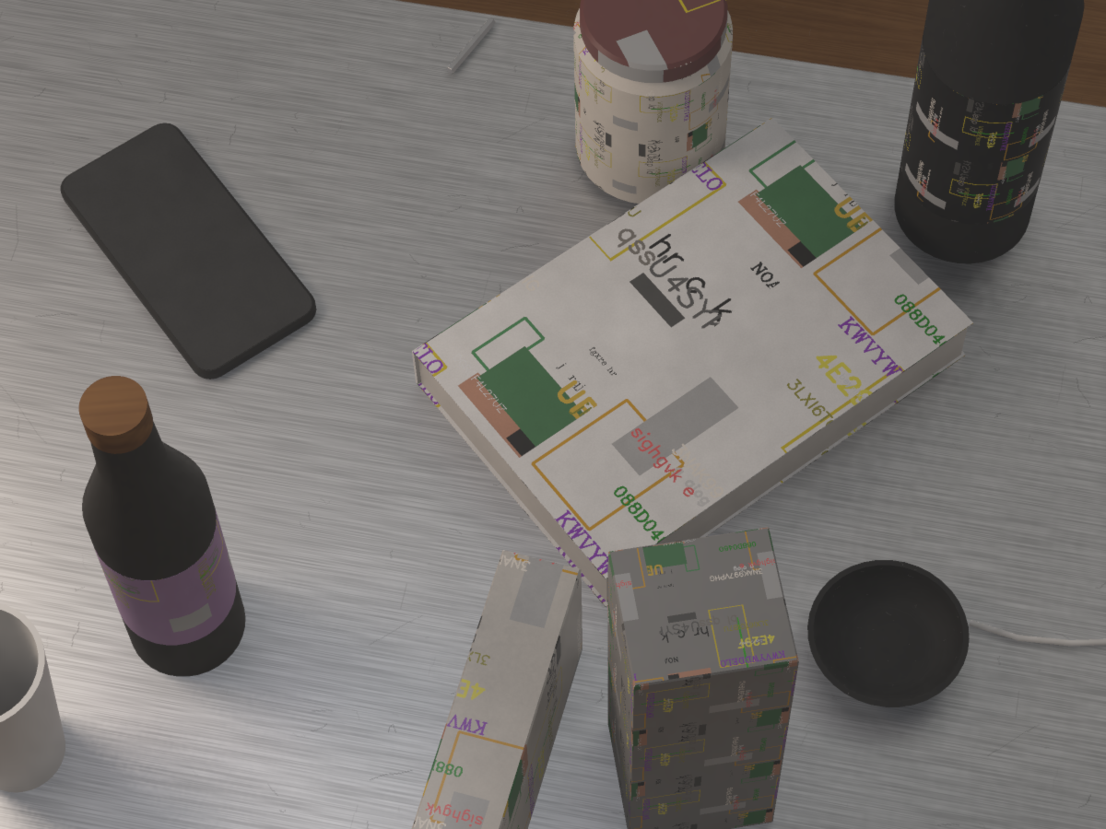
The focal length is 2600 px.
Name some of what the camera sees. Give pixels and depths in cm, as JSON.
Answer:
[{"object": "book", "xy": [690, 354], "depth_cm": 137.3}, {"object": "phone", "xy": [188, 251], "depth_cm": 144.1}]

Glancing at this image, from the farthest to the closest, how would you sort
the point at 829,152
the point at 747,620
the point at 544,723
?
the point at 829,152 → the point at 544,723 → the point at 747,620

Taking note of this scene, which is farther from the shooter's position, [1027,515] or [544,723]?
[1027,515]

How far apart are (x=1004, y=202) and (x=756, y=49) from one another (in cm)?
104.1

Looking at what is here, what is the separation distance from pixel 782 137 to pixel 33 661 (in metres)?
0.50

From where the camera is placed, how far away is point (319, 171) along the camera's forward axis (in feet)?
4.84

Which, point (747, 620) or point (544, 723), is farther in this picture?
point (544, 723)

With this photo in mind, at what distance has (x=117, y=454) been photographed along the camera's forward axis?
45.21 inches

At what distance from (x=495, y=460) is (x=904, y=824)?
284mm

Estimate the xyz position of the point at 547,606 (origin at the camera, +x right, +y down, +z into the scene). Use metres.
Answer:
(-0.003, 0.091, 1.236)

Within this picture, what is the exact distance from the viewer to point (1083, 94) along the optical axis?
93.35 inches

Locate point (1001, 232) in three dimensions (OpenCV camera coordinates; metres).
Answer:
(0.244, -0.099, 1.416)

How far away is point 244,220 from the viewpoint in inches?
57.08

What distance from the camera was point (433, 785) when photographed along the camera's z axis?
3.917 feet

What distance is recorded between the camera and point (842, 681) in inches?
51.46

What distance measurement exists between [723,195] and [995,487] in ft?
0.71

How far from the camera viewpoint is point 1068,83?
7.799ft

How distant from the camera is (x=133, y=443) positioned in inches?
44.99
